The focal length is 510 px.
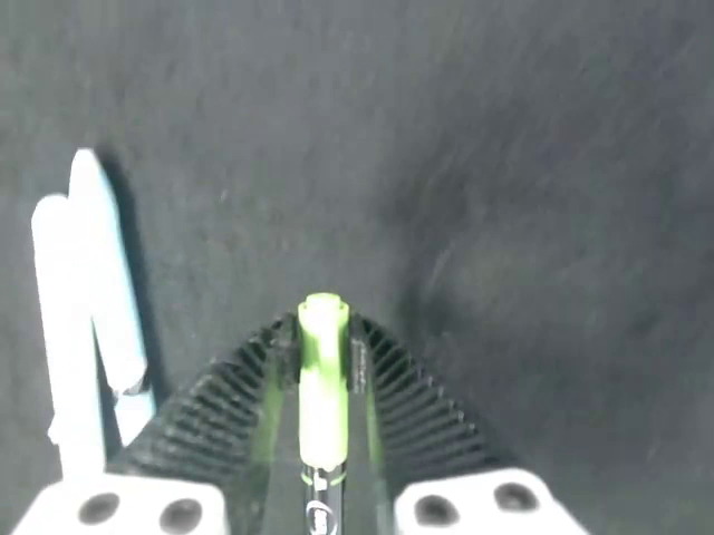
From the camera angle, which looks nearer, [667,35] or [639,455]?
[667,35]

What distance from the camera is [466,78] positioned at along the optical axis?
0.135 meters

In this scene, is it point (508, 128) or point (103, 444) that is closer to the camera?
point (508, 128)

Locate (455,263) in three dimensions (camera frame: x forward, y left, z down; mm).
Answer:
(156, -32, 0)

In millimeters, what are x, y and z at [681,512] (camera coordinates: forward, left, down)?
(193, -127, 96)

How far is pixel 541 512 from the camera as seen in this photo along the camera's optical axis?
0.073 meters

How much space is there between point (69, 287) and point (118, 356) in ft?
0.085

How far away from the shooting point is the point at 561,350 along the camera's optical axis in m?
0.166

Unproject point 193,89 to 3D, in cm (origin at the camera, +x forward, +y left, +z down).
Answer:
(13.8, 4.3, -4.7)

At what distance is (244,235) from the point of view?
154 millimetres

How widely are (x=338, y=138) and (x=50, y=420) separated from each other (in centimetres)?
14.5

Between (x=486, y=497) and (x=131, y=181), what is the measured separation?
0.126 meters

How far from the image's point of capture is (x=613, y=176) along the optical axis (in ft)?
0.472

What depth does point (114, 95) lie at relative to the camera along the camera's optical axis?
0.139 metres

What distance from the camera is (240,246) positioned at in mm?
155

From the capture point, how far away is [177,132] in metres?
0.143

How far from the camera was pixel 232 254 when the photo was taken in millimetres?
156

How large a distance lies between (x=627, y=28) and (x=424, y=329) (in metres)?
0.100

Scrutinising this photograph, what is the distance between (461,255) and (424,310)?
0.85 inches

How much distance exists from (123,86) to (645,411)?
0.195 meters

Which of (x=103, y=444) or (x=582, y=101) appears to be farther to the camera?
(x=103, y=444)
